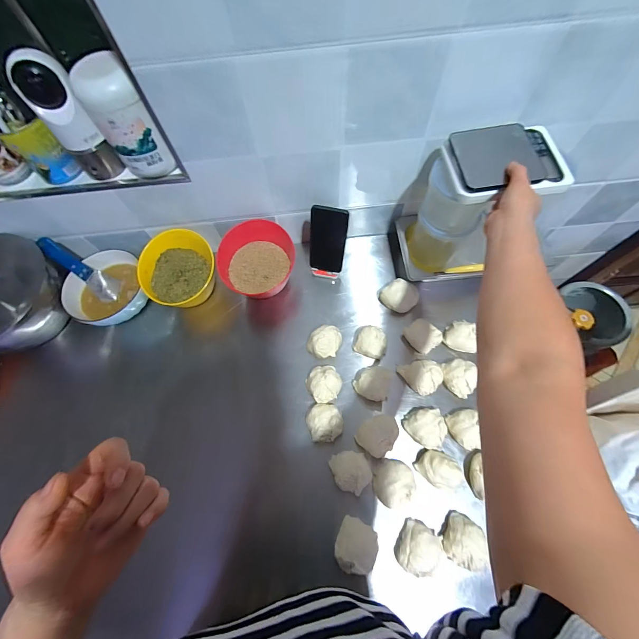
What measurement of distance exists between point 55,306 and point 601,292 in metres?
1.315

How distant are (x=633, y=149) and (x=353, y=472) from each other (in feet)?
2.687

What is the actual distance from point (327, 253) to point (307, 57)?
0.329 meters

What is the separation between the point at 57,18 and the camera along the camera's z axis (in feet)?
1.643

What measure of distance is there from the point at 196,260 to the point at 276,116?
1.135ft

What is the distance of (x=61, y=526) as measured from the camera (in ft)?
0.690

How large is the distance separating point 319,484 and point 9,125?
2.870 feet

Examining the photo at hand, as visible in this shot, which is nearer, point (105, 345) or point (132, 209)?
point (132, 209)

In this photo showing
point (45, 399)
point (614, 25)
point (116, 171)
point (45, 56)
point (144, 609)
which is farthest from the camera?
point (45, 399)

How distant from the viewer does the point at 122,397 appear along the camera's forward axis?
0.628 meters

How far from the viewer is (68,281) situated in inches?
25.23

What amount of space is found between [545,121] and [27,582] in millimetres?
836

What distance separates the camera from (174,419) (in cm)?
69.9

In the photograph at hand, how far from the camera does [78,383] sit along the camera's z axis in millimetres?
735

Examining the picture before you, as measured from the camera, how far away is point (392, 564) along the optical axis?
1.612 ft

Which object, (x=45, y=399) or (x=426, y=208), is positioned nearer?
(x=426, y=208)

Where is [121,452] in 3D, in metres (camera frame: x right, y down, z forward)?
(-0.153, 0.103, 0.229)

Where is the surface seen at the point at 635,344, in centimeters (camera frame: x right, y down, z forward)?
(140.8, 10.9, 131.4)

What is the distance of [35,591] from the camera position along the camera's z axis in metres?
0.203

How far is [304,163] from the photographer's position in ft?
1.754

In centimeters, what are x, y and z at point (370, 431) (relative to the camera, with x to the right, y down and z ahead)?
(9.5, 20.9, 55.3)

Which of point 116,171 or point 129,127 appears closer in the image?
point 129,127

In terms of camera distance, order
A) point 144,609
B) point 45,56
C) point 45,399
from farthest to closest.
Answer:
1. point 45,399
2. point 144,609
3. point 45,56
